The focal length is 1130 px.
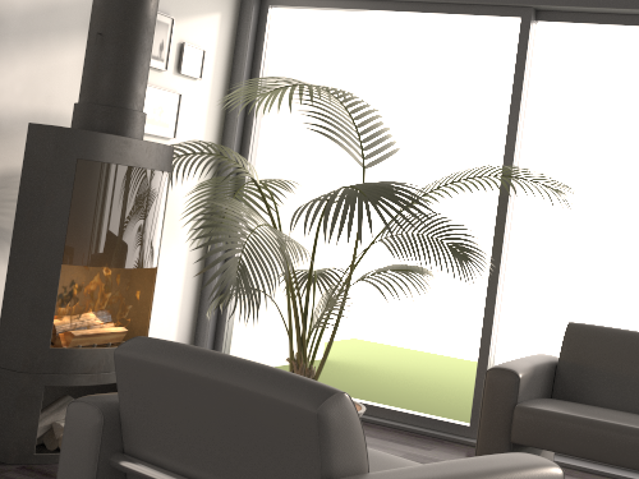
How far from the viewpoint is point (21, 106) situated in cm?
478

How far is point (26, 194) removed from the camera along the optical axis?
4.14 meters

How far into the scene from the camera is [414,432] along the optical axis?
5.85m

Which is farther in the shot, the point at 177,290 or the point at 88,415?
the point at 177,290

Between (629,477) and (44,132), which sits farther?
(629,477)

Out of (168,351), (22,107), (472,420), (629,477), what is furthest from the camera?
(472,420)

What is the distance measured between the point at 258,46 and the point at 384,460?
3.69m

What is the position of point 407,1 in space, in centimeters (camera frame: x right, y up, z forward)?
(47, 127, 601)

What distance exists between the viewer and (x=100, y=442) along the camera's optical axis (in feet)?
8.97

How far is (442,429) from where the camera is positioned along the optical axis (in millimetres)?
5878

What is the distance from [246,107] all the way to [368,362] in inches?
103

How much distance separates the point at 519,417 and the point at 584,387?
66 centimetres

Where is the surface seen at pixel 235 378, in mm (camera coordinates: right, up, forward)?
(-181, -298, 2467)

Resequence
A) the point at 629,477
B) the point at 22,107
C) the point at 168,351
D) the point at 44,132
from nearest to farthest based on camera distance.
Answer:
the point at 168,351
the point at 44,132
the point at 22,107
the point at 629,477

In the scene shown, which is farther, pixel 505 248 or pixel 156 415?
pixel 505 248

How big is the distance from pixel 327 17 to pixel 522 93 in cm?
207

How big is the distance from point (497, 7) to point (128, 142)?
2.39 meters

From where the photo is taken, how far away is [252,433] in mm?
2461

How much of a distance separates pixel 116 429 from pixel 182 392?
0.28 m

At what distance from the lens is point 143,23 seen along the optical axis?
439 cm

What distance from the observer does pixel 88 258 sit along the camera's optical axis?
4.22 meters

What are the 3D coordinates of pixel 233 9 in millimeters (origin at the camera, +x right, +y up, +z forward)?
(-486, 1295, 6291)

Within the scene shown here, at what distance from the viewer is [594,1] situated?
5554 mm
